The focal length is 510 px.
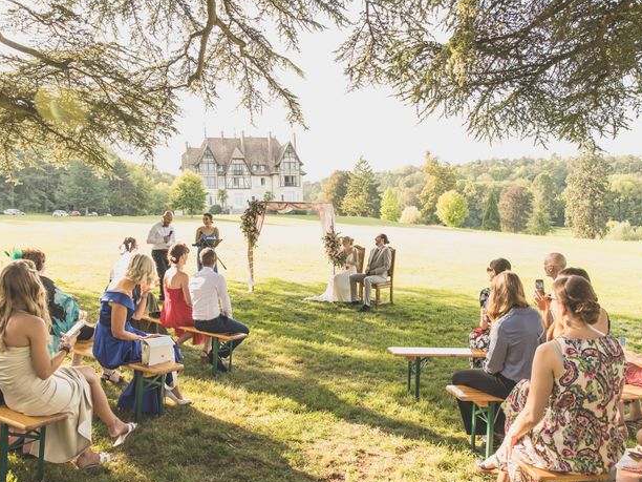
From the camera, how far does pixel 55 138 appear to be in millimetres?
10480

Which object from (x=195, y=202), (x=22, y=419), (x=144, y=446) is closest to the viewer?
(x=22, y=419)

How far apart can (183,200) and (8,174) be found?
51.8 meters

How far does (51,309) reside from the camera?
5079mm

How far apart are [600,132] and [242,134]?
7234cm

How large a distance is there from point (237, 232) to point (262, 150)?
42.8 meters

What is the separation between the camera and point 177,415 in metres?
5.06

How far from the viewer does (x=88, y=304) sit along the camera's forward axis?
10.8 meters

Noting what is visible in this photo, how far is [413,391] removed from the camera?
19.8 ft

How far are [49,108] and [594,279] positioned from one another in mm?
18399

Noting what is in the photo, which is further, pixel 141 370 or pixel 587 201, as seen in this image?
pixel 587 201

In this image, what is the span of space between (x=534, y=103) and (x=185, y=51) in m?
6.79

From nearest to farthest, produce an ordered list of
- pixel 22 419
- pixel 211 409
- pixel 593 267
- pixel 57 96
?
pixel 22 419, pixel 211 409, pixel 57 96, pixel 593 267

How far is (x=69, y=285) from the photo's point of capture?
13451mm

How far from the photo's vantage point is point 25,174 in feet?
201

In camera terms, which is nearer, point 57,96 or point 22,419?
point 22,419

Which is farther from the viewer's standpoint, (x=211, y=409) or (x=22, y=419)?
(x=211, y=409)

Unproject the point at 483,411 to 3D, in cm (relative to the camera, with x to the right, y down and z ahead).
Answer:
(140, 146, 439)

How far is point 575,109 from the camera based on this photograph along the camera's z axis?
306 inches

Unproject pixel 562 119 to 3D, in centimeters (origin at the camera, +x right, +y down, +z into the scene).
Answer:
(372, -187, 787)

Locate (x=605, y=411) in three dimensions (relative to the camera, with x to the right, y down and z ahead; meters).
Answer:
(1.74, 1.04, 3.12)

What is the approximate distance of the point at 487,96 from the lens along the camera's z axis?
25.3 ft

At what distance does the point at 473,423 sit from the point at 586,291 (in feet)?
6.27
